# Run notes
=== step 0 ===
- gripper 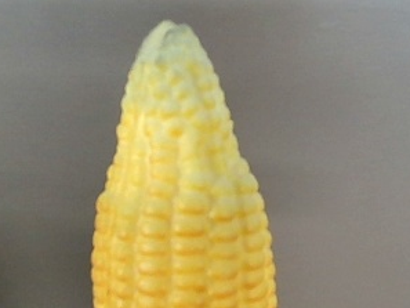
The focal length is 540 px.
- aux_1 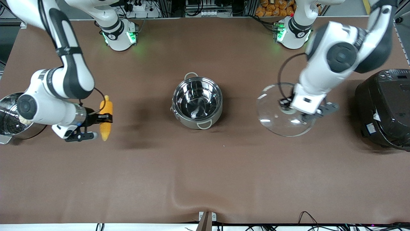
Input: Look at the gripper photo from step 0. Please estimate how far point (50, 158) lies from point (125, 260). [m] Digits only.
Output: 0.246
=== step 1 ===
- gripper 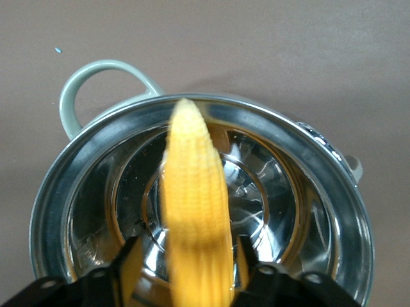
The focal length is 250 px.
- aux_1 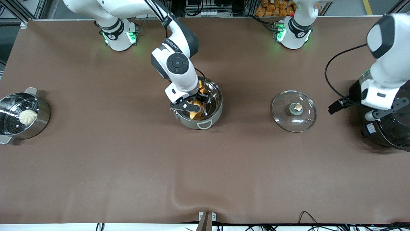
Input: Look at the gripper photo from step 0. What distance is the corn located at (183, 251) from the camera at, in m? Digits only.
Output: 0.114
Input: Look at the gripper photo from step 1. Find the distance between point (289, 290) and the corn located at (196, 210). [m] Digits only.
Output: 0.078
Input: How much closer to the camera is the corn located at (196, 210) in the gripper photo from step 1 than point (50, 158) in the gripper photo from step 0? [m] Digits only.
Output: 0.182
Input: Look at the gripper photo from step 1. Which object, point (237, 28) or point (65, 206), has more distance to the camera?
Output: point (237, 28)
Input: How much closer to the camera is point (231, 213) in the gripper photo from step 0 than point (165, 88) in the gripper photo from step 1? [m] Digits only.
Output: 0.158
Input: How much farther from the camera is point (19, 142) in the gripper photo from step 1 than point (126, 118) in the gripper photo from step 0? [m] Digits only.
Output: 0.168
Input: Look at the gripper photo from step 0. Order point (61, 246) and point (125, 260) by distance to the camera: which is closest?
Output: point (125, 260)
